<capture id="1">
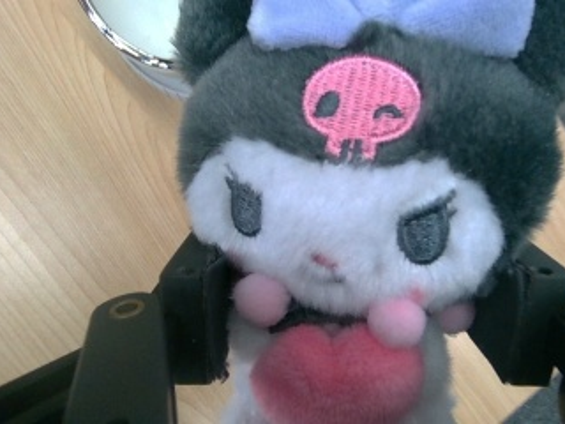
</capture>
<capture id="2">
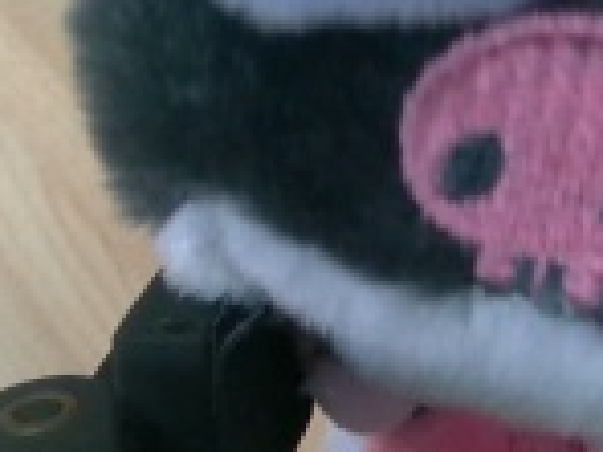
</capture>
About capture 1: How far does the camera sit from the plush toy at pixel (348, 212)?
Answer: 6.6 centimetres
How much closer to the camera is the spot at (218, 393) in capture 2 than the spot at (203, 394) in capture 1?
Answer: 21.4 centimetres
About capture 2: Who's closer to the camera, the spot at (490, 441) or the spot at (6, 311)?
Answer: the spot at (490, 441)
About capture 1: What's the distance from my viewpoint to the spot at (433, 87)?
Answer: 6.0 centimetres
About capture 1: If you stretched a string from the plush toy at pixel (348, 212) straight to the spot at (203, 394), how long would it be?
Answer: 27.0 centimetres
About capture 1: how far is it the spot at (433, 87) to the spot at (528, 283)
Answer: 4.0 centimetres
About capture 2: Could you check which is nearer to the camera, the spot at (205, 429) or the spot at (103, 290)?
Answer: the spot at (205, 429)
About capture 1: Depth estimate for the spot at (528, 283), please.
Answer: 6.8 centimetres
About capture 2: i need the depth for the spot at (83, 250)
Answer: 21.5 centimetres
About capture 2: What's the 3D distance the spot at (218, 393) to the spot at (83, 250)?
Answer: 14.6 centimetres
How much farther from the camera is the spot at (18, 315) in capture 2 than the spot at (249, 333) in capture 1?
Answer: 13.5 centimetres
